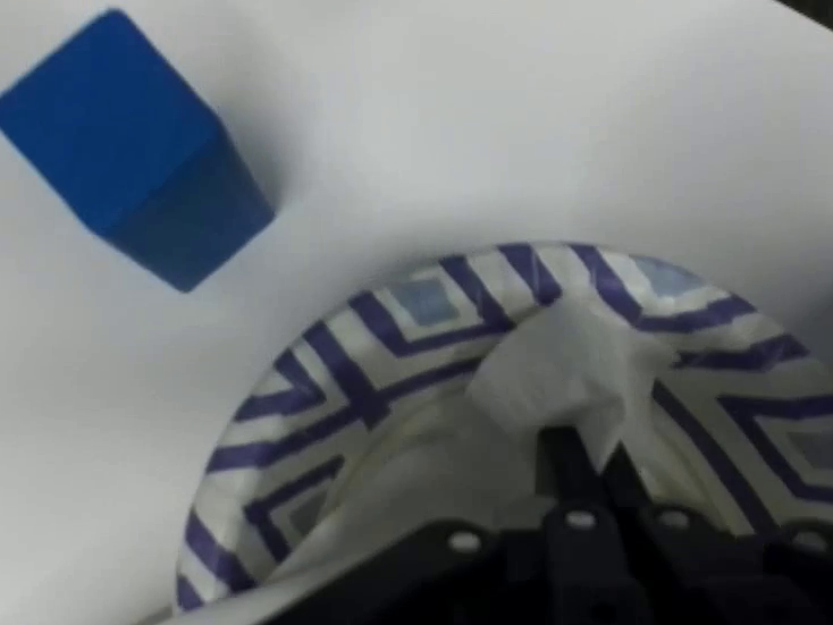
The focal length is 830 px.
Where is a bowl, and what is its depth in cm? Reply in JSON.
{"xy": [303, 400], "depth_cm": 18.8}
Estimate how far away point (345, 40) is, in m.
0.21
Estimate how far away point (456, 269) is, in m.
0.19
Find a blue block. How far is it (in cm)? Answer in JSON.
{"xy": [134, 141], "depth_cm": 14.4}
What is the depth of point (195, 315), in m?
0.21
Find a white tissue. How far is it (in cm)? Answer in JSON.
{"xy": [558, 365], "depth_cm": 17.7}
